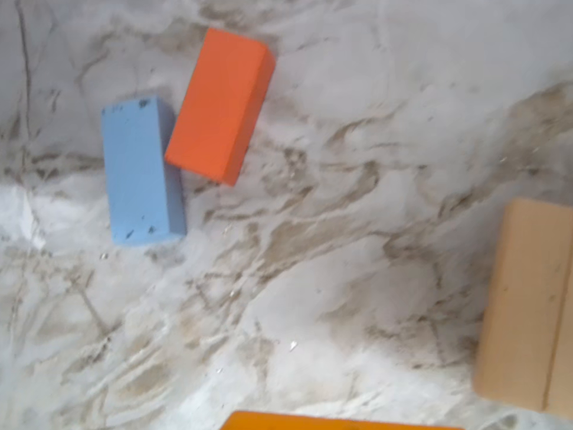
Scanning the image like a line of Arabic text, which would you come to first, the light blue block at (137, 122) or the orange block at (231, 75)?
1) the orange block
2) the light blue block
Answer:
1
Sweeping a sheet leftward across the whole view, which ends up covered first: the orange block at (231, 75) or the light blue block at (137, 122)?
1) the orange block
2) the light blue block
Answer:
1
